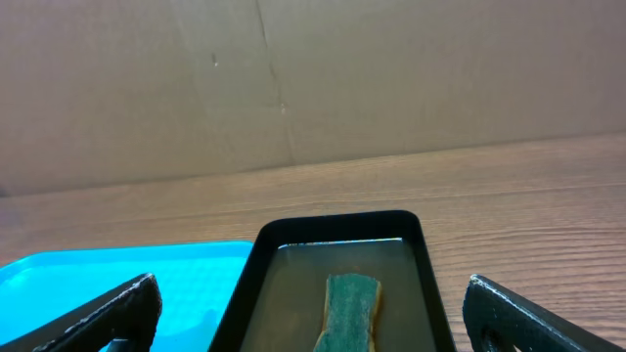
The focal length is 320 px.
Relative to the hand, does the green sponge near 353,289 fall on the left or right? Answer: From what I can see, right.
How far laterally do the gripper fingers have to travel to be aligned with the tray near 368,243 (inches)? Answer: My estimate is 2.7 inches right.
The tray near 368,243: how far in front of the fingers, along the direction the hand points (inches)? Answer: 9.7 inches or so.
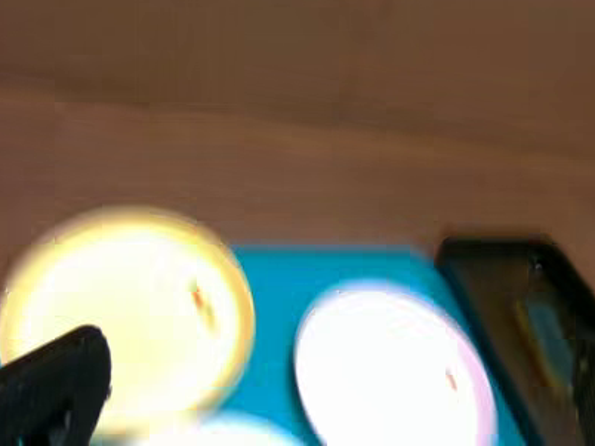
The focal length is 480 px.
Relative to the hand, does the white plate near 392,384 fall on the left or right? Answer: From what I can see, right.
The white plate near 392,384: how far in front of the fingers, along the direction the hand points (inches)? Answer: 9.2 inches or so.
